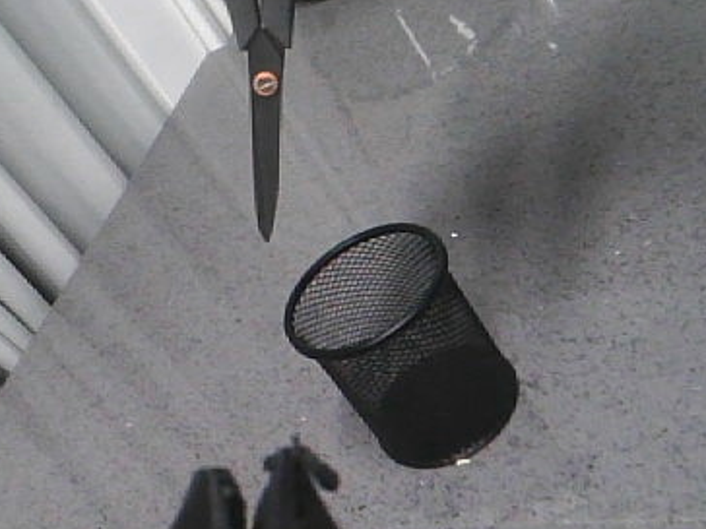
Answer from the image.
Can you measure the spot at pixel x=59, y=326 to the spot at pixel x=699, y=212, in cm? Leave out the unit. -> 53.0
Can you measure the spot at pixel x=288, y=115 to the spot at pixel x=208, y=402, in cm? Leave out the unit. -> 35.1
Can you measure the spot at pixel x=45, y=322 to the spot at pixel x=291, y=498, in cm? Leave out the unit. -> 78.7
What distance is the spot at pixel x=291, y=498 from the camera at, in cm? Leave out the unit. -> 10.2
Depth of the spot at pixel x=699, y=212 from the viewer, in cm? Leave out the unit. -> 54.0
Tell me if the spot at pixel x=208, y=402 is nearer to the camera than 30 centimetres. Answer yes or no. -> no
If you measured from the camera, how much farther would the spot at pixel x=45, y=322 be than the spot at pixel x=179, y=338, in cm? Leave out the unit. -> 13.2
I want to know how far the spot at pixel x=288, y=115 is from the camera. I need it in cm. Leave out the unit. -> 89.4
